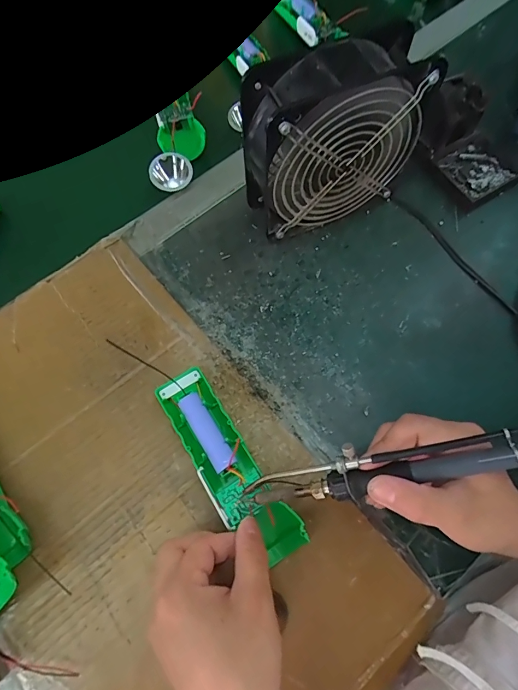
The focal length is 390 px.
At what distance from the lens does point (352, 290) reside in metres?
0.372

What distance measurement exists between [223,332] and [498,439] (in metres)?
0.228

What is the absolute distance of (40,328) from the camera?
0.350m

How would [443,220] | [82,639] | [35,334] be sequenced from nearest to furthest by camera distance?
[82,639] → [35,334] → [443,220]

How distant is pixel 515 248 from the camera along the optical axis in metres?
0.373

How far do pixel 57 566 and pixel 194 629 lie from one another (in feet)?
0.469

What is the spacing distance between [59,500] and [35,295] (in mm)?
180

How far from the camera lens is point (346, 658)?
0.273 meters

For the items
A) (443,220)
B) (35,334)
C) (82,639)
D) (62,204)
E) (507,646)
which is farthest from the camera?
(62,204)

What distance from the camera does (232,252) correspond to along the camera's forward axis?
1.256 feet

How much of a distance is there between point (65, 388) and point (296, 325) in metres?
0.210

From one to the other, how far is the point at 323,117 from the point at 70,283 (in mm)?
254

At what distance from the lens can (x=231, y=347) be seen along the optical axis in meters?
0.355

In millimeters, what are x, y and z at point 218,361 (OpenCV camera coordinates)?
(-36, 14, 346)

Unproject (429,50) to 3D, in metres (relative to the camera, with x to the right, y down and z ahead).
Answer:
(0.189, -0.327, 0.435)

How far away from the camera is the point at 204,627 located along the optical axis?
0.209 m

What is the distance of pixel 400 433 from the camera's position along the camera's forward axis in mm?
246

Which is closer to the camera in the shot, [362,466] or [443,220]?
[362,466]

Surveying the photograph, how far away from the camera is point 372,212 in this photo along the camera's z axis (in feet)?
1.286

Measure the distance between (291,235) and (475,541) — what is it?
0.288 meters

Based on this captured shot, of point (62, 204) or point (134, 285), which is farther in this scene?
point (62, 204)

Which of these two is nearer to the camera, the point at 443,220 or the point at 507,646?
the point at 507,646

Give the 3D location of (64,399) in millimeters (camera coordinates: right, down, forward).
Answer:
(-165, 46, 333)
